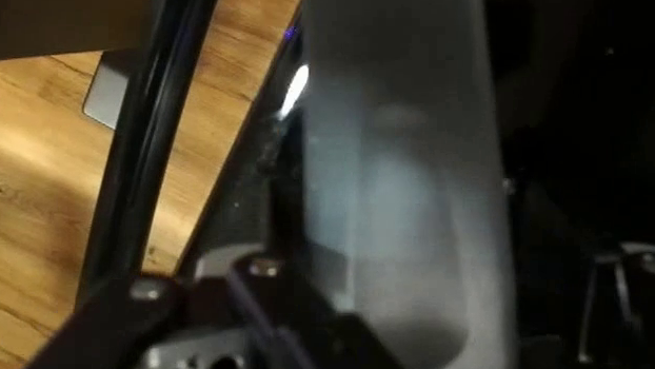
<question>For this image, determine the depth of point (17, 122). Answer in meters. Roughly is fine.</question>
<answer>1.16</answer>
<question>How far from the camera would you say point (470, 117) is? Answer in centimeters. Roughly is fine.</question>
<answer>16</answer>
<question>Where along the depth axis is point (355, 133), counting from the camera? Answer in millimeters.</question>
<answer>160</answer>
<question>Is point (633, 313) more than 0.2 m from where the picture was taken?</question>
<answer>no</answer>
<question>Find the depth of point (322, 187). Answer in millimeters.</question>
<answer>158</answer>
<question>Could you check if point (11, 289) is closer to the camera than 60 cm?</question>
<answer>no</answer>
